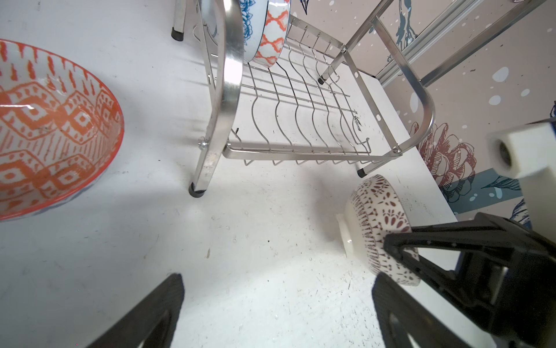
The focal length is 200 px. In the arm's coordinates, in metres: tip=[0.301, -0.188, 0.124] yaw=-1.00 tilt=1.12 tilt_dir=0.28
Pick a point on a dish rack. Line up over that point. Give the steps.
Dish rack: at (317, 126)
Where the gripper would land: (210, 294)
Gap right in the image ≈ 0.157 m
Gap up in the image ≈ 0.261 m
Image right, in the arm's axes = (cos(yaw), sin(yaw)) = (cos(-1.00), sin(-1.00)) = (0.540, -0.841)
Image up, in the arm's axes = (-sin(yaw), cos(yaw)) = (0.841, 0.540)
Move = gap right × image right + gap up × image up = 0.157 × (0.540, -0.841) + 0.261 × (0.841, 0.540) = (0.304, 0.009) m
Goal = tip + move = (0.301, -0.188) + (0.304, 0.009) = (0.605, -0.179) m
Length of the move = √(0.304² + 0.009²) = 0.304 m
Lined up before the move (within 0.02 m)? 0.304 ≥ 0.02, so no
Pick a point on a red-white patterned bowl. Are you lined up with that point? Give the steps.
Red-white patterned bowl: at (60, 111)
Where the gripper would land: (210, 294)
Gap right in the image ≈ -0.148 m
Gap up in the image ≈ 0.118 m
Image right, in the arm's axes = (cos(yaw), sin(yaw)) = (cos(-1.00), sin(-1.00)) = (0.540, -0.841)
Image up, in the arm's axes = (-sin(yaw), cos(yaw)) = (0.841, 0.540)
Move = gap right × image right + gap up × image up = -0.148 × (0.540, -0.841) + 0.118 × (0.841, 0.540) = (0.019, 0.188) m
Goal = tip + move = (0.301, -0.188) + (0.019, 0.188) = (0.320, 0.000) m
Length of the move = √(0.019² + 0.188²) = 0.189 m
Lined up (within 0.02 m)? 0.189 ≥ 0.02, so no
